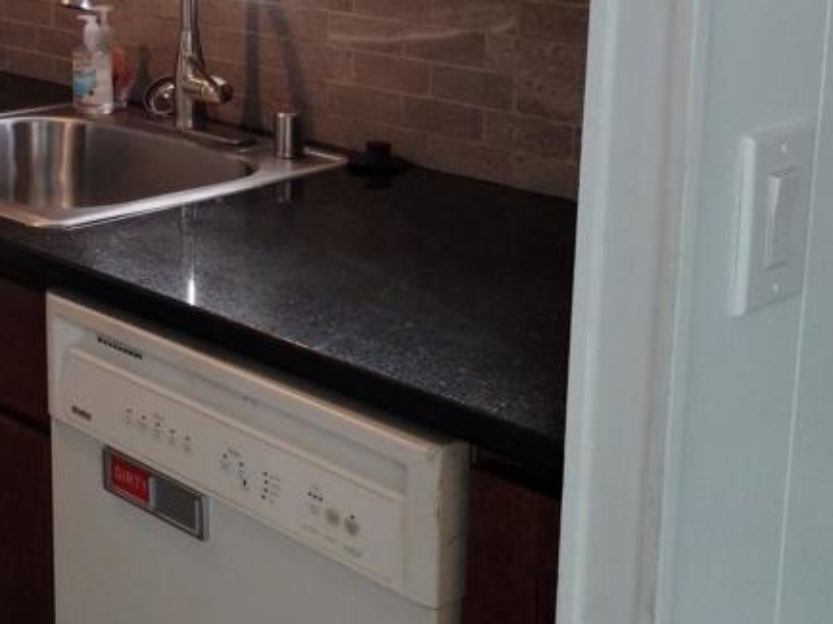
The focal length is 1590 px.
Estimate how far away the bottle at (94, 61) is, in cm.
268.3
